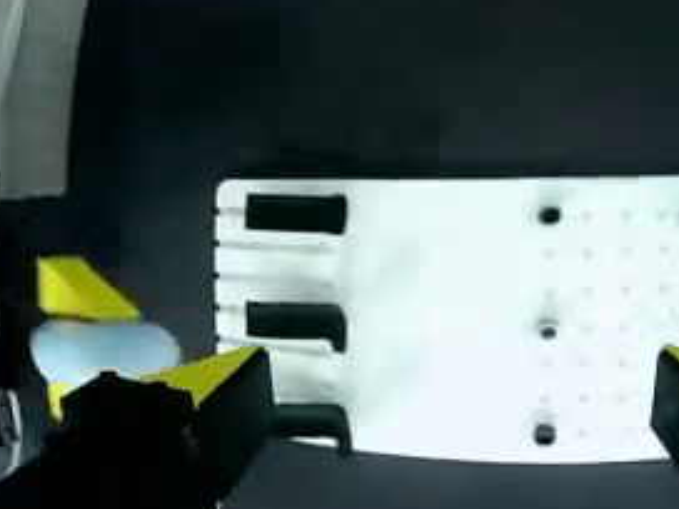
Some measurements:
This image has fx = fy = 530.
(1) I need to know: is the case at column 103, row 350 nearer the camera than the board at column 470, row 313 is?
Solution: Yes
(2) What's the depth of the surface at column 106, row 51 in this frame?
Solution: Around 376 mm.
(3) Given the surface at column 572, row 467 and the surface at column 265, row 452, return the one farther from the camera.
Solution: The surface at column 265, row 452, it's more distant.
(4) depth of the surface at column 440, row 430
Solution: Its depth is about 284 mm.
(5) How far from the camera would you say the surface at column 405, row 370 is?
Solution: 288 mm, roughly.
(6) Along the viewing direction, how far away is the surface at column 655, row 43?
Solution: About 234 mm from the camera.
